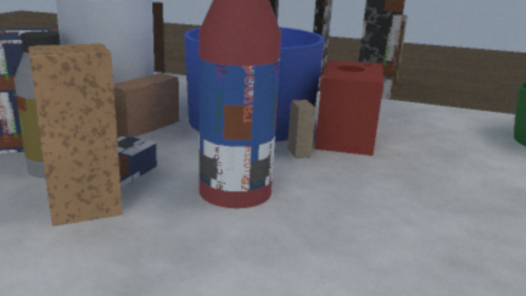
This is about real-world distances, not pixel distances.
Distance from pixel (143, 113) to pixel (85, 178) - 18 cm
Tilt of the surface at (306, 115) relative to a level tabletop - 89°
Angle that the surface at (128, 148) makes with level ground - 1°
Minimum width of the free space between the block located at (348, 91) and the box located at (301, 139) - 1 cm
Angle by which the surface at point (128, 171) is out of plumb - 0°
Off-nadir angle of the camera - 68°
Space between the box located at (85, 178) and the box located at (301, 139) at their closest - 18 cm
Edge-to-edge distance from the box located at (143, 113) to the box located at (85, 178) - 13 cm
